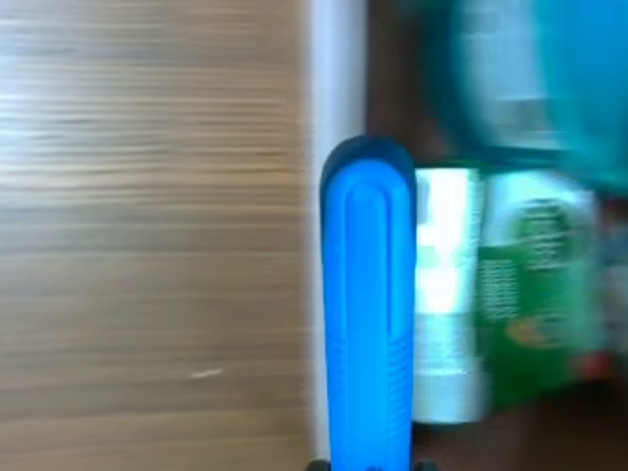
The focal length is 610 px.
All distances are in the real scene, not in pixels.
Euclidean distance the spot at <528, 126> to the spot at <303, 442>:
0.16 metres
the spot at <148, 292> depth:
0.24 metres
farthest of the spot at <456, 144> and the spot at <376, 412>:
the spot at <456, 144>
distance camera to the spot at <393, 191>:
0.06 metres
the spot at <303, 442> depth estimate:
0.25 metres
the spot at <456, 144>–the spot at <393, 191> distance:
0.17 metres
